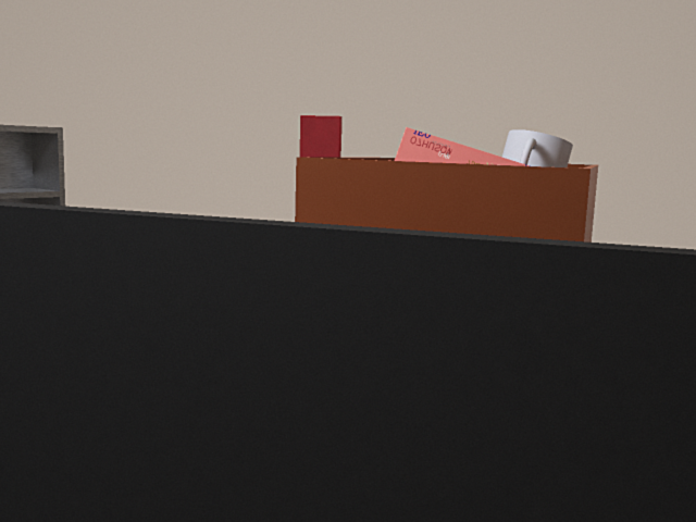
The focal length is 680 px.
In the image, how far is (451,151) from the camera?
81.2 cm

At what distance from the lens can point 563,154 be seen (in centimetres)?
88.2

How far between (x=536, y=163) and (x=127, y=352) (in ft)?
2.091

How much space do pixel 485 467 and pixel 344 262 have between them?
0.402 ft

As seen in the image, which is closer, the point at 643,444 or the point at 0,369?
the point at 643,444

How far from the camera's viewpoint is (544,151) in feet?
2.861

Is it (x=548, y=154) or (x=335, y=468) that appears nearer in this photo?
(x=335, y=468)

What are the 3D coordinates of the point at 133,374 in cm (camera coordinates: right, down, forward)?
(-12.3, 6.5, 38.7)

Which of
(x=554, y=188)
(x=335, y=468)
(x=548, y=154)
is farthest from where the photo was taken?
(x=548, y=154)

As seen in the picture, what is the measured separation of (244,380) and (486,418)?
130 mm

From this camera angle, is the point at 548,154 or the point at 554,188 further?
the point at 548,154

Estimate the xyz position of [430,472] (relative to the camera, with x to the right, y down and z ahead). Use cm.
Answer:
(4.1, 10.7, 34.1)

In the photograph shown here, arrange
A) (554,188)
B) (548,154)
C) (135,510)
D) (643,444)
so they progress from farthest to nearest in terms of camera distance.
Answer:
(548,154) > (554,188) > (135,510) > (643,444)

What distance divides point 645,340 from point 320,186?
466 millimetres

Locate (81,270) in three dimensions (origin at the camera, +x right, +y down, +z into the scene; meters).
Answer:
(-0.153, 0.005, 0.387)

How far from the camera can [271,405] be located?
36.3 cm

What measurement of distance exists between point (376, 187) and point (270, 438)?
0.383 m

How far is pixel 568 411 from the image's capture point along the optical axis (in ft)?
1.038

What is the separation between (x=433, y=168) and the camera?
67.6 centimetres

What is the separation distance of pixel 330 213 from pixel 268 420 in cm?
38.4

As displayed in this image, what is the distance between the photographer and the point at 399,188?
2.269ft

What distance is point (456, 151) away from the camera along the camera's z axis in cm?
81.1

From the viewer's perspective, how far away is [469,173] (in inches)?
26.14
